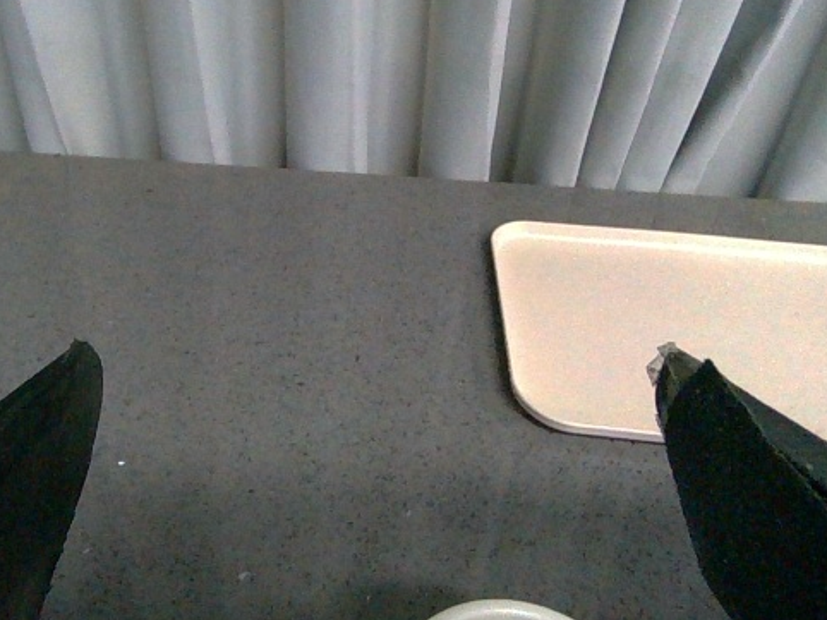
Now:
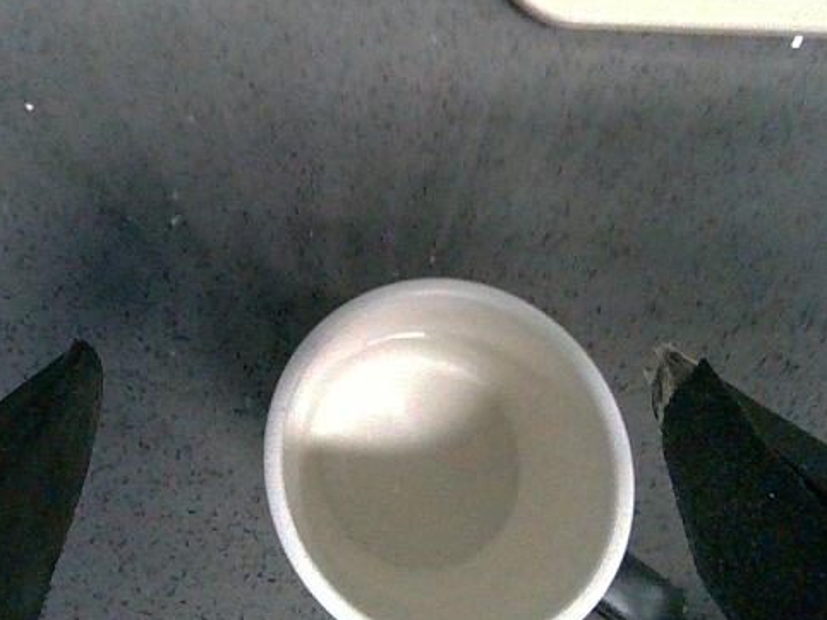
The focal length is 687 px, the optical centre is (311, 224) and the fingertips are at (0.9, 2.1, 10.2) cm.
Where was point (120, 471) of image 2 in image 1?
out of view
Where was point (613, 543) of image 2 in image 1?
out of view
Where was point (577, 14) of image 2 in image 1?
[578, 424]
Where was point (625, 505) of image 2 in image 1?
out of view
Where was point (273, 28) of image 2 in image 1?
[332, 417]
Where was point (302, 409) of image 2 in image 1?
out of view
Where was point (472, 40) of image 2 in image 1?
[494, 438]
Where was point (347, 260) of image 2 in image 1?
out of view
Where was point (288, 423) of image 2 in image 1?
out of view
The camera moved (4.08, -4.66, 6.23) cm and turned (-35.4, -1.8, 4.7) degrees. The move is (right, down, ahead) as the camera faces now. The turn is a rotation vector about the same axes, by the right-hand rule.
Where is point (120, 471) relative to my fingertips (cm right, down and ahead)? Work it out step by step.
In image 1: out of view, so can't triangulate
Depth by eye ≈ 25.6 cm
Right of the camera = (x − centre x) × depth / focal length = (120 − 311) × 25.6 / 687 = -7.1 cm
Down from the camera = (y − centre y) × depth / focal length = (471 − 224) × 25.6 / 687 = 9.2 cm
From the fingertips = (right, down, depth) − fingertips = (-7.1, 9.2, 25.6) − (0.9, 2.1, 10.2) = (-8.0, 7.1, 15.4) cm
Between the fingers? no
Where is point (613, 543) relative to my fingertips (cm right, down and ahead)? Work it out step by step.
In image 1: out of view, so can't triangulate
Depth by eye ≈ 16.4 cm
Right of the camera = (x − centre x) × depth / focal length = (613 − 311) × 16.4 / 687 = 7.2 cm
Down from the camera = (y − centre y) × depth / focal length = (543 − 224) × 16.4 / 687 = 7.6 cm
From the fingertips = (right, down, depth) − fingertips = (7.2, 7.6, 16.4) − (0.9, 2.1, 10.2) = (6.3, 5.5, 6.2) cm
Between the fingers? no
